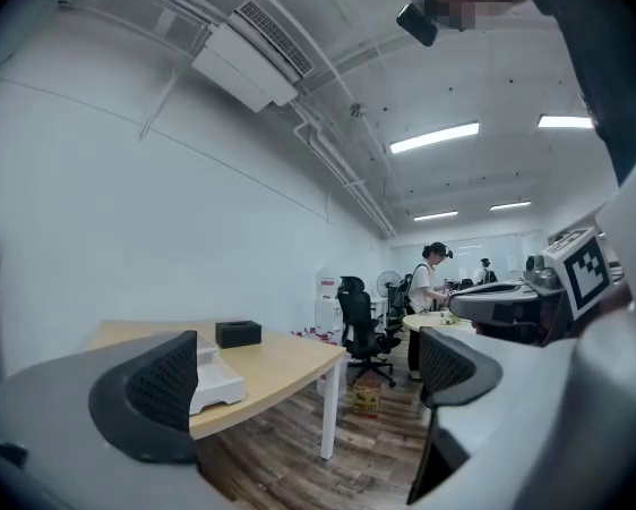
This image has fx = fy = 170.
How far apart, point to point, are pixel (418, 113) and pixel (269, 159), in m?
2.380

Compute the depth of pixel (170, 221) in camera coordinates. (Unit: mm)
991

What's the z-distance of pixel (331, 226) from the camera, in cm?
289.1

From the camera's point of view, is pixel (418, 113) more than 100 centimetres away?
yes

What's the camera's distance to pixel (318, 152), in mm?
1972

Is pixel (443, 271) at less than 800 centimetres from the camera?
yes

